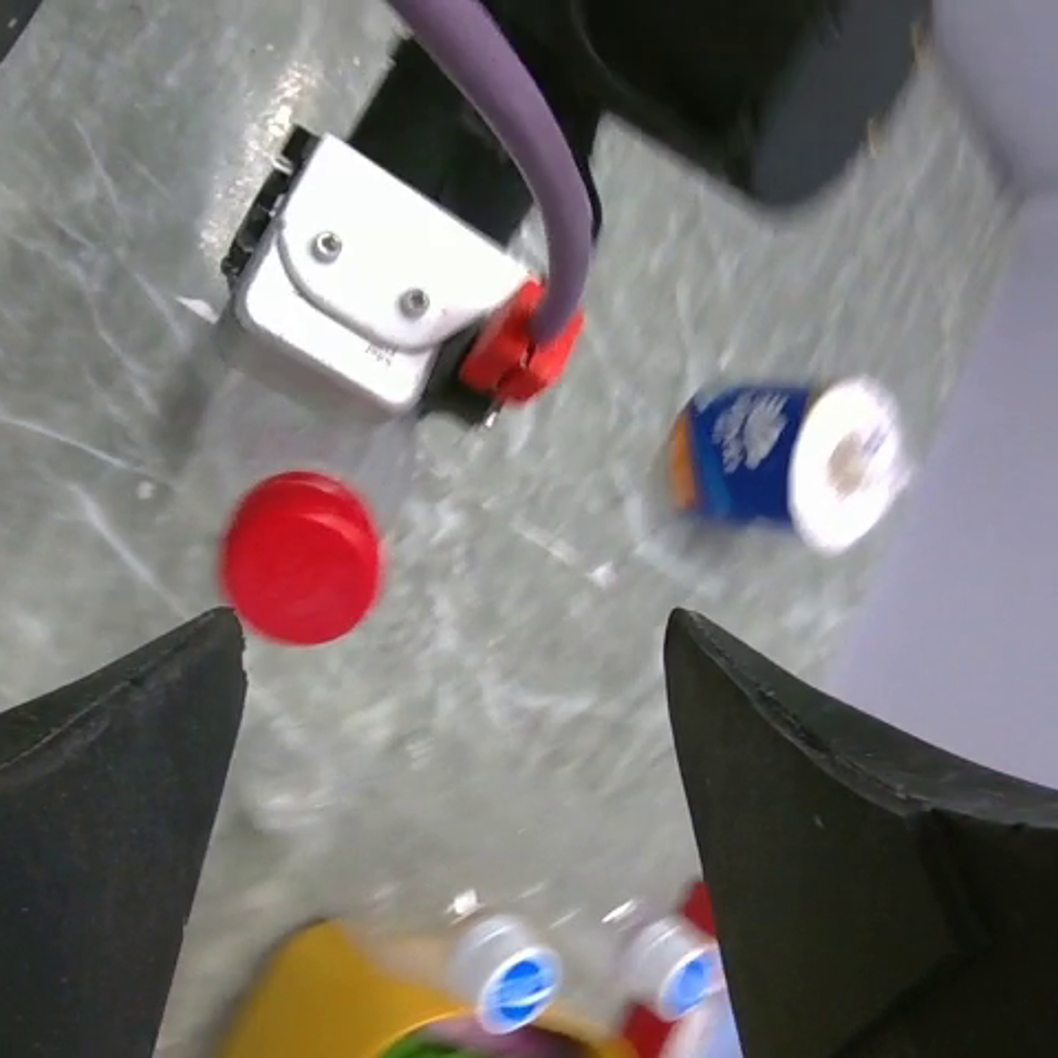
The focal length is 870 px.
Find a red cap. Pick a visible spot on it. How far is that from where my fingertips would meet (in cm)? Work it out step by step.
Where the fingertips would meet: at (450, 632), depth ≈ 14.9 cm
Red cap: at (300, 556), depth ≈ 16.8 cm
Forward = object depth − fingertip depth = 16.8 − 14.9 = 1.9 cm
Right of the fingertips ≈ -3.0 cm
Down from the fingertips ≈ -1.2 cm
Straight-line distance = √(forward² + right² + down²) = √(1.9² + (-3.0)² + (-1.2)²) = 3.7 cm
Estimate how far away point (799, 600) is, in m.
0.699
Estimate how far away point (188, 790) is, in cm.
12.2
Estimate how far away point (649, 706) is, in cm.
61.9
